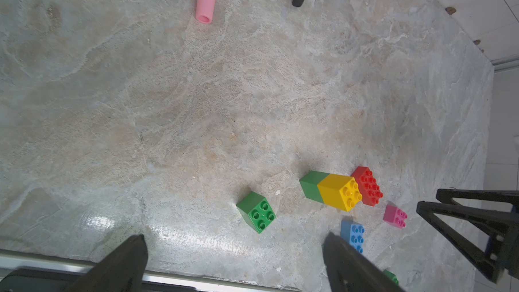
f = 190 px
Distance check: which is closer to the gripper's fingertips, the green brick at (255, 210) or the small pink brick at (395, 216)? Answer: The green brick.
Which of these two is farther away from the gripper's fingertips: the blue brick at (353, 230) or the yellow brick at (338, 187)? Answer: The blue brick.
